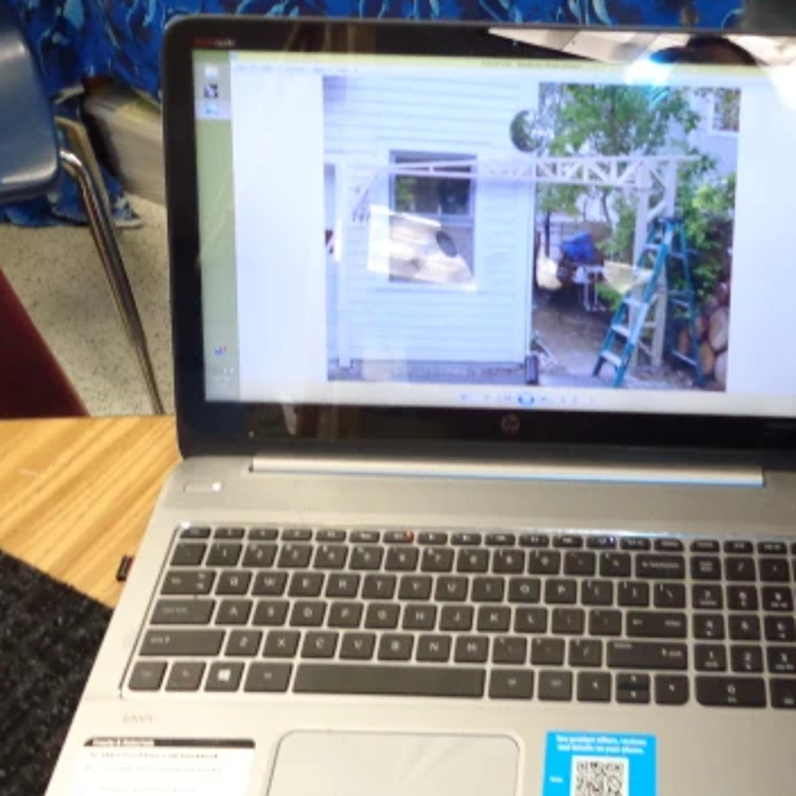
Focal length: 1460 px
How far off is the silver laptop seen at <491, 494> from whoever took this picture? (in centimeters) 77.7
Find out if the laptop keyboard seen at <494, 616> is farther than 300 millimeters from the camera Yep.
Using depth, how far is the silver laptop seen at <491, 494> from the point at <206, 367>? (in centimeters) 16.7
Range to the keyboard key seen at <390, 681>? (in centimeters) 68.8
